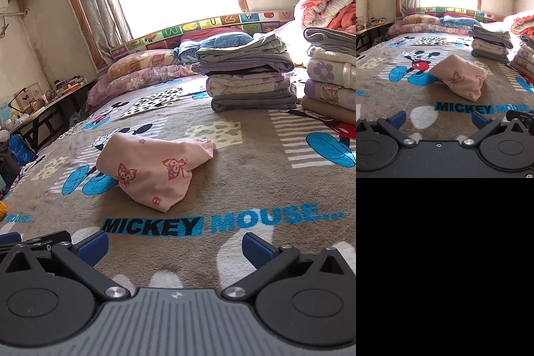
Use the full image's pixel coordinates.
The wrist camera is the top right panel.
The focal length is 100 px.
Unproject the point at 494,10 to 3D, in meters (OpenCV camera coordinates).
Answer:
(0.924, -1.414, 1.287)

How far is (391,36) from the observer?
1210 mm

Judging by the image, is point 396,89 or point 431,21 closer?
point 396,89

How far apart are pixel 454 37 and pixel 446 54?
20.71 inches

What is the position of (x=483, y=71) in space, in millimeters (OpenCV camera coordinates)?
(126, -56, 318)

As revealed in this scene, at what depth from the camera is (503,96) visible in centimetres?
32.6

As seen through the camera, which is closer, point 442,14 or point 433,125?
point 433,125

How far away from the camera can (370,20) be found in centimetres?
134.4

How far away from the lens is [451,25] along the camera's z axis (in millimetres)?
1158

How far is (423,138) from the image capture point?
207 millimetres

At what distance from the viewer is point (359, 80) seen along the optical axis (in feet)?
1.12

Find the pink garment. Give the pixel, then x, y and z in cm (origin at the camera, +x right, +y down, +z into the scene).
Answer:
(459,78), at (4.0, -3.1, 28.5)

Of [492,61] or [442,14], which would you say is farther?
[442,14]

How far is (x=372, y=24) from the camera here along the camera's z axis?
1.21 m

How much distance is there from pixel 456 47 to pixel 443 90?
50.2cm

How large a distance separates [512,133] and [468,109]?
0.709 ft

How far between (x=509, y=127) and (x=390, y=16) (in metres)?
2.22

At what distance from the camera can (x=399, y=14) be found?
137.0 centimetres

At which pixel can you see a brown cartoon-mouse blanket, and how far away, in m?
[383,87], 0.317 m
